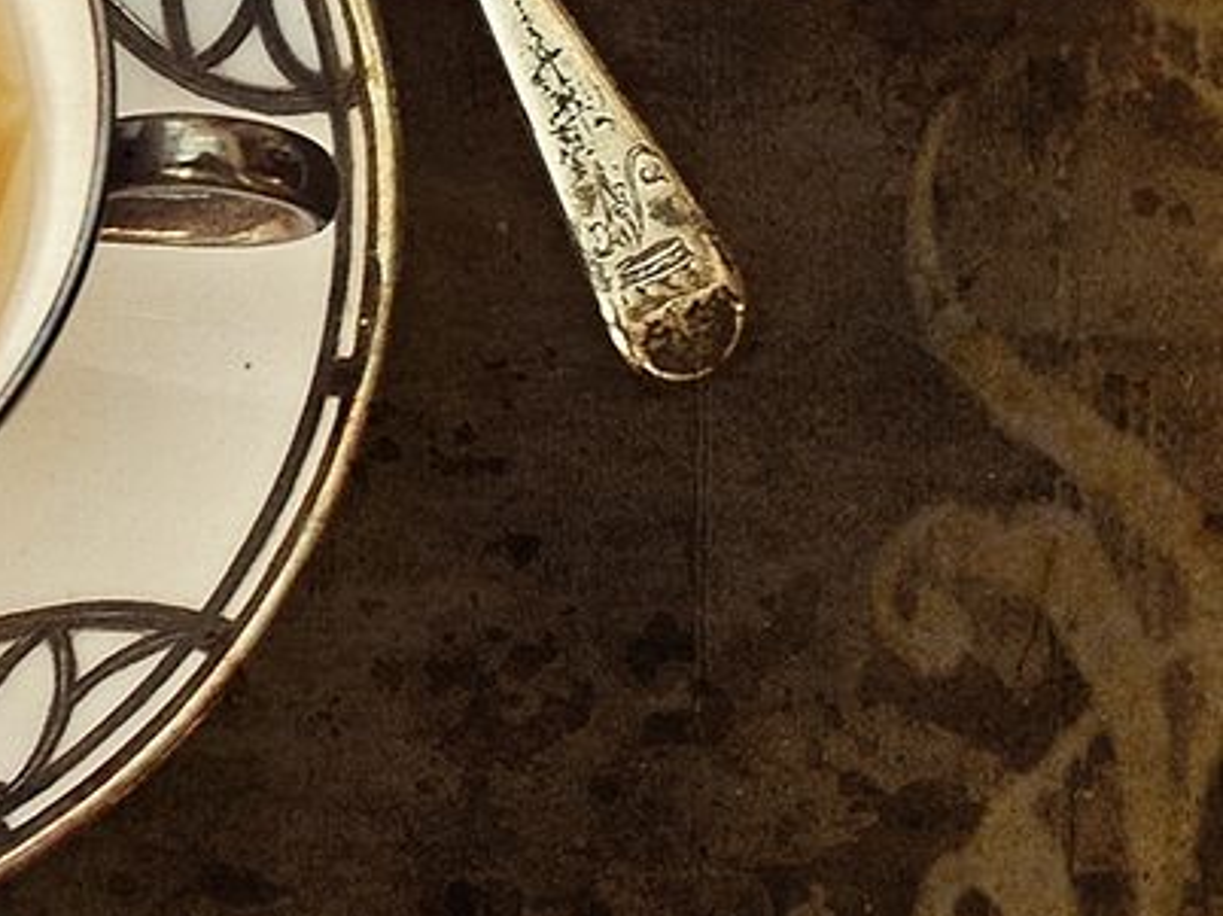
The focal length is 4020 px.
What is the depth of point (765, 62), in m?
0.39
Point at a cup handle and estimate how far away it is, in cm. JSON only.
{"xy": [214, 184], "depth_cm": 32.0}
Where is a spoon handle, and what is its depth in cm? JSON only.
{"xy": [533, 28], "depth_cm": 38.3}
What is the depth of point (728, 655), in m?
0.39
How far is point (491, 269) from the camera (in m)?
0.39
